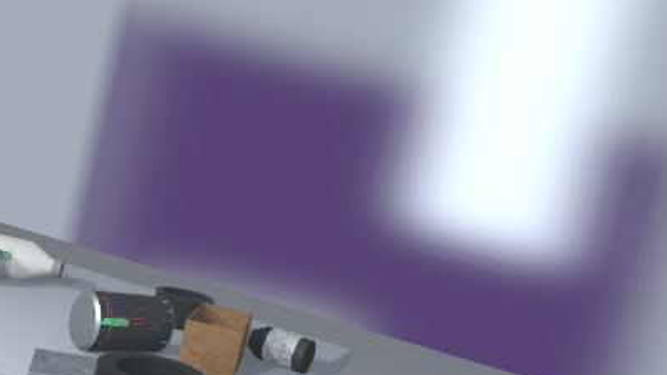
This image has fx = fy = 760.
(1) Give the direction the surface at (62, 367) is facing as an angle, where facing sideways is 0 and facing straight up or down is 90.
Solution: 88 degrees
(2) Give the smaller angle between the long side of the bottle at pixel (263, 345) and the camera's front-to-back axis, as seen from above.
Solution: 70 degrees
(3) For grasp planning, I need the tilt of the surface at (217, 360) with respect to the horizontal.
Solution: 90 degrees
